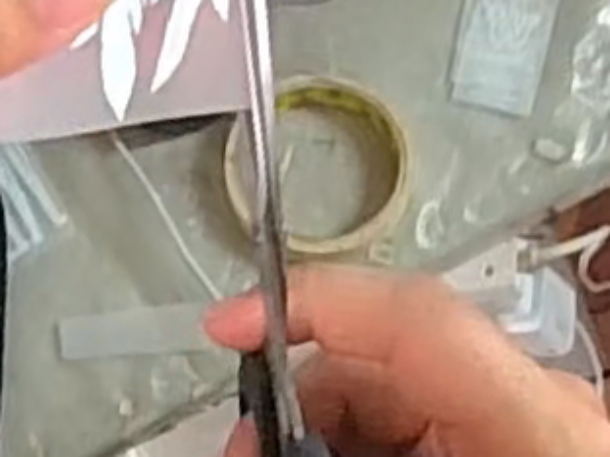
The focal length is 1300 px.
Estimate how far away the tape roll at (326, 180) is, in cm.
64.4
